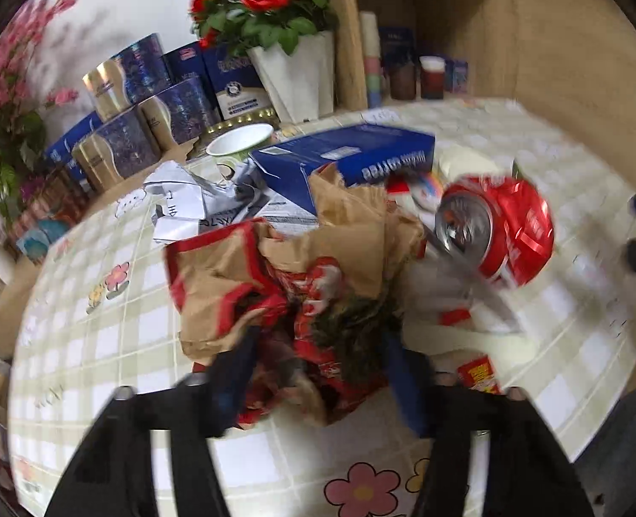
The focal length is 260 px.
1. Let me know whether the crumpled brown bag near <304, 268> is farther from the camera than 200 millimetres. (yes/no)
No
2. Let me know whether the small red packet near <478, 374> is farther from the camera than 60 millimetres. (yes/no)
Yes
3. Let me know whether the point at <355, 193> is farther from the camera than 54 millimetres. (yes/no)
Yes
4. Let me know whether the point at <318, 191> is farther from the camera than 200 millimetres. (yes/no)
No
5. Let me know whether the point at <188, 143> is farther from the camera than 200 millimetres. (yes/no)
Yes
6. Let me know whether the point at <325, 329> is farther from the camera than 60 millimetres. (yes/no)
Yes
